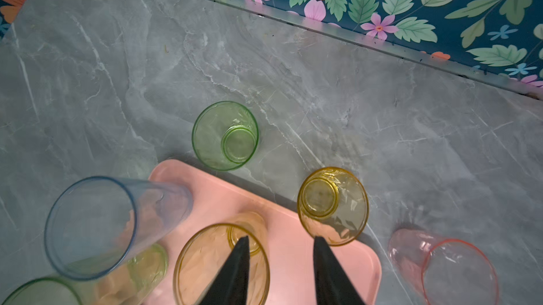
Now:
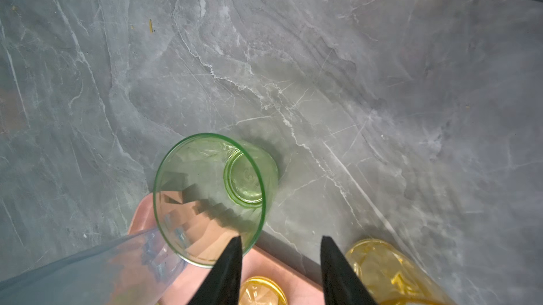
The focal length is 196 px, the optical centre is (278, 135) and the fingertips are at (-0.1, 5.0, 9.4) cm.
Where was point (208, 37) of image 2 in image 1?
[209, 58]
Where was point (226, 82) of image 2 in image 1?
[221, 86]
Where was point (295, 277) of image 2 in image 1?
[271, 207]
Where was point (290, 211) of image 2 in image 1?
[266, 166]
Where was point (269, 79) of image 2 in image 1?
[251, 85]
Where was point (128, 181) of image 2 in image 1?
[140, 158]
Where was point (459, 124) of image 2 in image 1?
[354, 109]
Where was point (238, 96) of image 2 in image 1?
[230, 95]
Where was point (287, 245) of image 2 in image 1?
[265, 188]
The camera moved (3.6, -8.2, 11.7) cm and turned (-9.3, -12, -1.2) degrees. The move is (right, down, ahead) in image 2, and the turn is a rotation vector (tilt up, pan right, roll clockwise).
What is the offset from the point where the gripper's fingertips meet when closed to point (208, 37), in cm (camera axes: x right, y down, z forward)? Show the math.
In image 1: (209, 58)
Lens distortion: small
With the camera's turn undone = (209, 58) rotated by (9.3, 12, 1.2) degrees = (251, 22)
Shift in x = 251 - 208 = 43 px
Pixels from centre = 251 - 278 = -27 px
Depth = (focal length * move right - pixels from centre * move ahead) / shift = (196 * 3.6 - (-27) * 11.7) / 43 = (705.6 - (-315.9)) / 43 = 1021.5 / 43 = 23.8 cm
Right of the camera ≈ -8.6 cm
Down from the camera ≈ -11.3 cm
Offset = (right, down, depth) - fingertips = (-8.6, -11.3, 23.8) - (-0.1, 5.0, 9.4) = (-8.5, -16.3, 14.4) cm
Would the fingertips close on that exact spot? no
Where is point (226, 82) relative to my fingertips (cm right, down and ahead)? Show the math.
In image 1: (221, 86)
Lens distortion: small
With the camera's turn undone = (221, 86) rotated by (9.3, 12, 1.2) degrees = (263, 52)
Shift in x = 263 - 226 = 37 px
Pixels from centre = 263 - 278 = -15 px
Depth = (focal length * move right - pixels from centre * move ahead) / shift = (196 * 3.6 - (-15) * 11.7) / 37 = (705.6 - (-175.5)) / 37 = 881.1 / 37 = 23.8 cm
Right of the camera ≈ -6.4 cm
Down from the camera ≈ -6.1 cm
Offset = (right, down, depth) - fingertips = (-6.4, -6.1, 23.8) - (-0.1, 5.0, 9.4) = (-6.3, -11.1, 14.4) cm
Would the fingertips close on that exact spot? no
